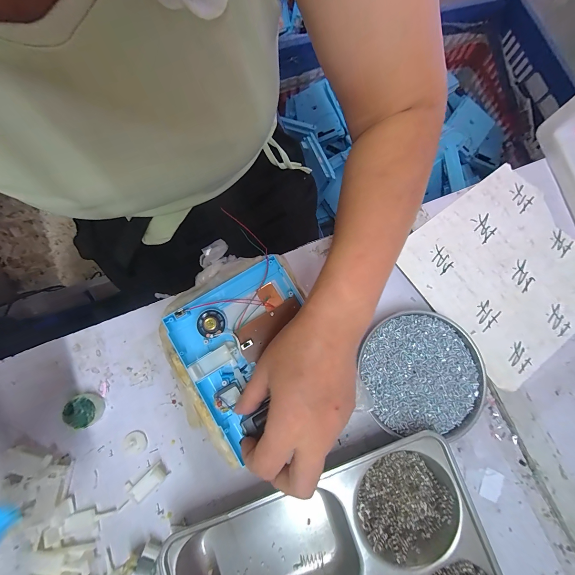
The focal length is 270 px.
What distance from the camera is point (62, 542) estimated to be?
0.268 metres

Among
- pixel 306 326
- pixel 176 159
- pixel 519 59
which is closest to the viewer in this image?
pixel 306 326

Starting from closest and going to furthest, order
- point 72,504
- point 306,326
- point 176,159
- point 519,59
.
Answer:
point 306,326
point 176,159
point 72,504
point 519,59

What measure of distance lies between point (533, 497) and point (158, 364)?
0.433 m

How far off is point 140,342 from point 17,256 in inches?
30.97

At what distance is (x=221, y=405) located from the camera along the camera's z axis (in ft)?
0.840

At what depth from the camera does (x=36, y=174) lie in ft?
0.619

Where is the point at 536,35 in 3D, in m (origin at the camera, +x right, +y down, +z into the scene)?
(0.711, -0.722, 0.780)

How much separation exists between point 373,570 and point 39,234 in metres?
1.084

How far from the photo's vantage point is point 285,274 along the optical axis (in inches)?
11.34

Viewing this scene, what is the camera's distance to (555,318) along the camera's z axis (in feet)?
1.082

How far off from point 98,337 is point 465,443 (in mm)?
426

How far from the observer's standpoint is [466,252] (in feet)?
1.120

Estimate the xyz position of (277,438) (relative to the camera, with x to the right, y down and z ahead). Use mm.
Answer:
(-7, 102, 183)

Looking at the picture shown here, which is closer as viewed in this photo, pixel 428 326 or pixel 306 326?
pixel 306 326

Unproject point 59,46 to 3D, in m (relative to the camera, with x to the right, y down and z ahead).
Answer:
(-0.122, -0.128, 0.145)

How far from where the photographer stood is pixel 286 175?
17.05 inches

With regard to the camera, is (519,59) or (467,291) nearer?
(467,291)

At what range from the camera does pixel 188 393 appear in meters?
0.266

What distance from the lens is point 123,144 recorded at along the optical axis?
19.5cm

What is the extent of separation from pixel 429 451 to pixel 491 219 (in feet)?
0.952

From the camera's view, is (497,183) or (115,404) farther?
(497,183)

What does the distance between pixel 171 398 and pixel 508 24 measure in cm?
132.7
